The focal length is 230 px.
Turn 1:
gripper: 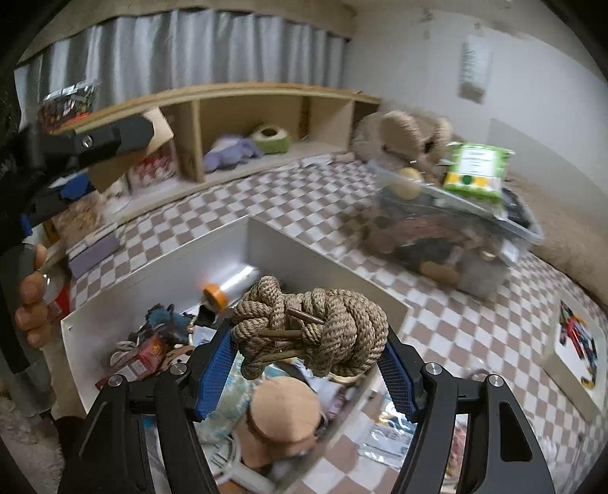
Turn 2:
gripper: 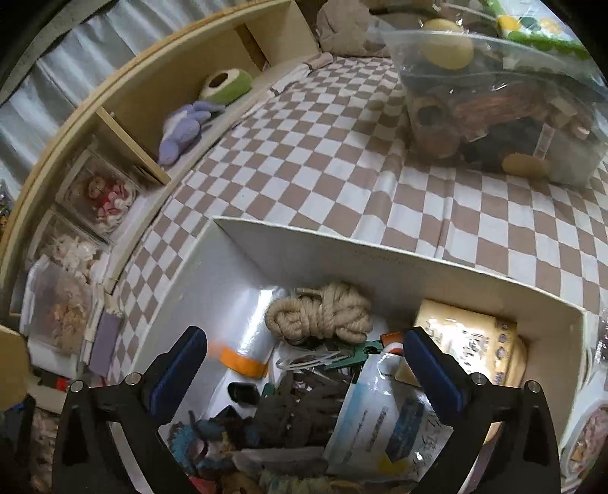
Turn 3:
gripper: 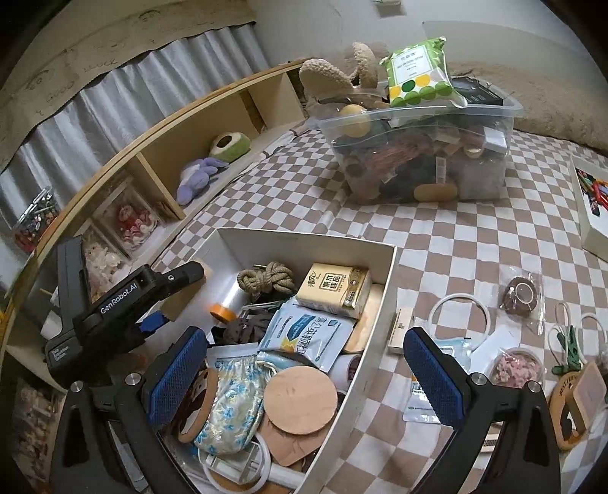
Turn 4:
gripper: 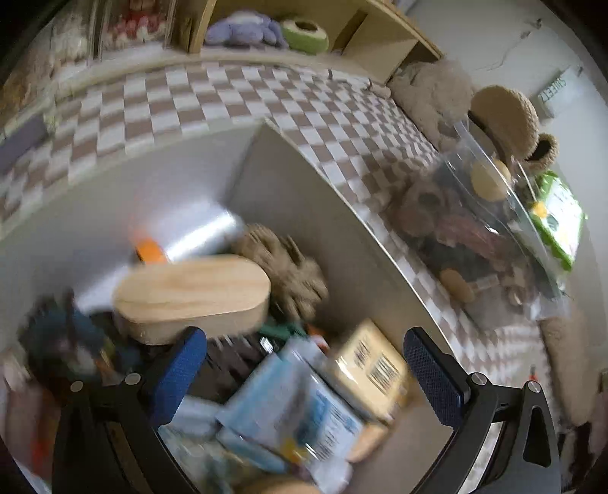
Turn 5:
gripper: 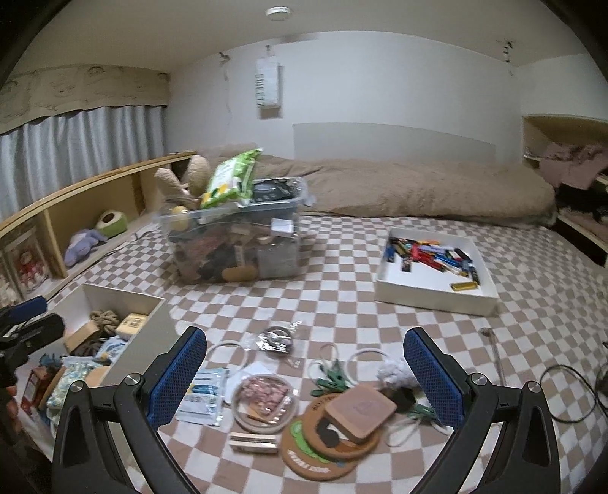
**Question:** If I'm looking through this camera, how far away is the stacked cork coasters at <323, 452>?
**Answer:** 188 mm

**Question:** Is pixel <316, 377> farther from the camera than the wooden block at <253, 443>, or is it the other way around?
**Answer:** Pixel <316, 377>

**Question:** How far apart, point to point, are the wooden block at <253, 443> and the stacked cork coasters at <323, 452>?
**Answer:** 80 mm

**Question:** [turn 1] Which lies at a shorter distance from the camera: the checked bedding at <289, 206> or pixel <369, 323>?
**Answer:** Pixel <369, 323>

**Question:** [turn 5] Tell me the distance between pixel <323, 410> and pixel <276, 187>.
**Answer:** 467 mm

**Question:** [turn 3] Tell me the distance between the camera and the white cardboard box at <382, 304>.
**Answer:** 176 mm

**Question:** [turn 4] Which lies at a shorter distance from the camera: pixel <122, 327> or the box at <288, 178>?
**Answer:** Pixel <122, 327>

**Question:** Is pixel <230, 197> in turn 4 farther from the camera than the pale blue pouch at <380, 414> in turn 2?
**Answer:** Yes

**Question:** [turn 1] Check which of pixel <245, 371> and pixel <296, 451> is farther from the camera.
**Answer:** Pixel <296, 451>

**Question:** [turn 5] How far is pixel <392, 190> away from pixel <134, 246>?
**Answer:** 1042 mm

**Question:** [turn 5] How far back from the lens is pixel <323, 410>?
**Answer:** 234 mm

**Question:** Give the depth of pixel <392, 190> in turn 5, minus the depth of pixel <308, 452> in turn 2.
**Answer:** 733 mm

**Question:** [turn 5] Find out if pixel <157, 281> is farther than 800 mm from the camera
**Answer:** No

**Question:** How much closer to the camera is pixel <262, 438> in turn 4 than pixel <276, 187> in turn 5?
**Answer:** 427 mm

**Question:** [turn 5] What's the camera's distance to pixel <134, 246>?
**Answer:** 738 mm

